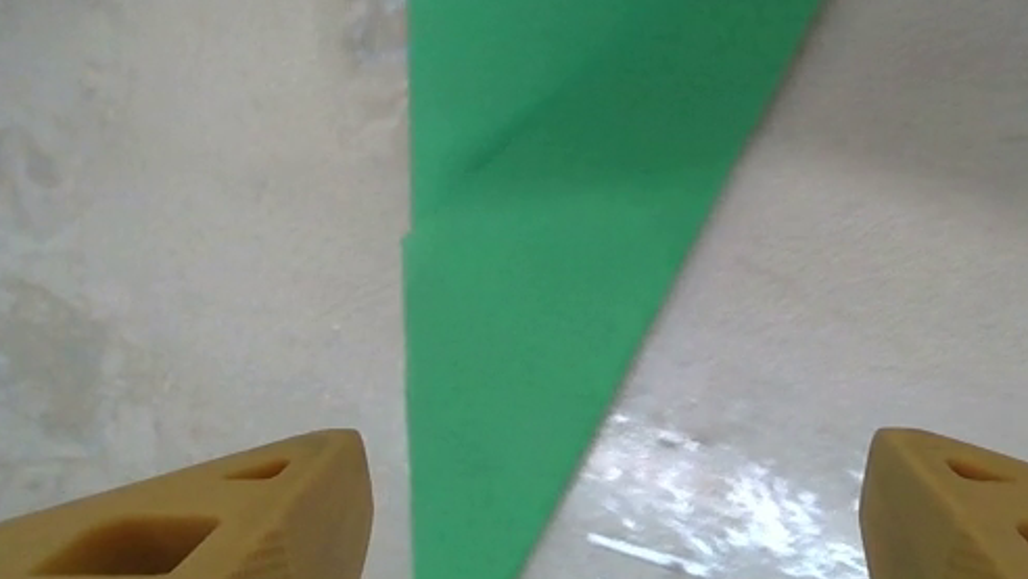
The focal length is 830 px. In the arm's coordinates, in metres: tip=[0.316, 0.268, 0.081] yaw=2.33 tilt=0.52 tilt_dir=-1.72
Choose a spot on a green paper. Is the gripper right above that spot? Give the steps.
Green paper: at (604, 40)
Where the gripper would land: (738, 324)
Gap right in the image ≈ -0.026 m
Gap up in the image ≈ 0.054 m
Image right, in the arm's axes = (cos(yaw), sin(yaw)) = (cos(2.33), sin(2.33)) = (-0.688, 0.725)
Image up, in the arm's axes = (-sin(yaw), cos(yaw)) = (-0.725, -0.688)
Move = gap right × image right + gap up × image up = -0.026 × (-0.688, 0.725) + 0.054 × (-0.725, -0.688) = (-0.021, -0.056) m
New position = tip + move = (0.316, 0.268) + (-0.021, -0.056) = (0.295, 0.212) m
Length of the move = √((-0.021)² + (-0.056)²) = 0.060 m
Lined up (within 0.02 m)? 0.060 ≥ 0.02, so no
